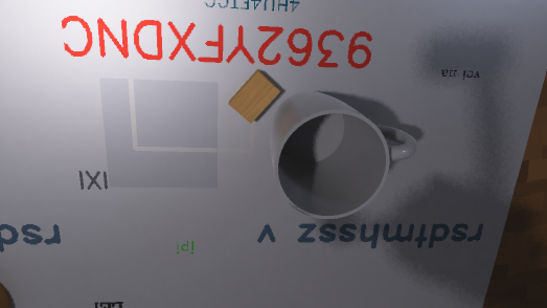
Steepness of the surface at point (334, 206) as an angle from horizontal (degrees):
89
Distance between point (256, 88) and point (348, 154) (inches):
3.4
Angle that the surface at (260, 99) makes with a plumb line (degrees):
90
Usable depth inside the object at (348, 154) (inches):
3.3
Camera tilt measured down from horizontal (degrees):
70
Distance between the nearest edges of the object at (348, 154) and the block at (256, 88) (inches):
0.3
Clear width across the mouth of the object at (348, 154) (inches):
2.7
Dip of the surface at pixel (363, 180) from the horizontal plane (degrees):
89
